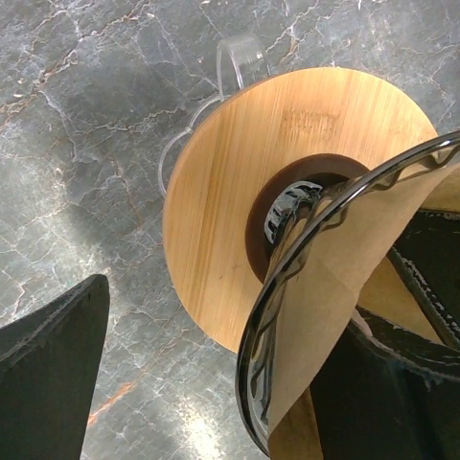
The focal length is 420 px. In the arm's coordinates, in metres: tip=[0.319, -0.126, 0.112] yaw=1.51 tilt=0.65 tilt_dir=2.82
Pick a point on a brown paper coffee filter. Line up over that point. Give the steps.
Brown paper coffee filter: pixel (330, 278)
Where the gripper would land: (197, 277)
Offset right in the picture ≈ 0.017 m
Offset up in the picture ≈ 0.023 m
Picture right, in the arm's axes = (cos(yaw), sin(yaw)) = (cos(1.51), sin(1.51)) = (0.061, 0.998)
Picture up, in the arm's axes = (-sin(yaw), cos(yaw)) = (-0.998, 0.061)
Move = offset right * picture right + offset up * picture up = 0.017 * (0.061, 0.998) + 0.023 * (-0.998, 0.061) = (-0.022, 0.018) m
New position = tip + move = (0.319, -0.126) + (-0.022, 0.018) = (0.297, -0.108) m
Distance to move = sqrt((-0.022)^2 + 0.018^2) = 0.028 m
Lined up before moving (within 0.02 m)? 0.028 >= 0.02, so no
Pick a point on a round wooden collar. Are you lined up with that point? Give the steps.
Round wooden collar: pixel (229, 193)
Where the gripper would land: (197, 277)
Offset right in the picture ≈ 0.012 m
Offset up in the picture ≈ 0.031 m
Picture right, in the arm's axes = (cos(yaw), sin(yaw)) = (cos(1.51), sin(1.51)) = (0.061, 0.998)
Picture up, in the arm's axes = (-sin(yaw), cos(yaw)) = (-0.998, 0.061)
Move = offset right * picture right + offset up * picture up = 0.012 * (0.061, 0.998) + 0.031 * (-0.998, 0.061) = (-0.030, 0.014) m
New position = tip + move = (0.319, -0.126) + (-0.030, 0.014) = (0.289, -0.112) m
Distance to move = sqrt((-0.030)^2 + 0.014^2) = 0.033 m
Lined up (within 0.02 m)? 0.033 >= 0.02, so no
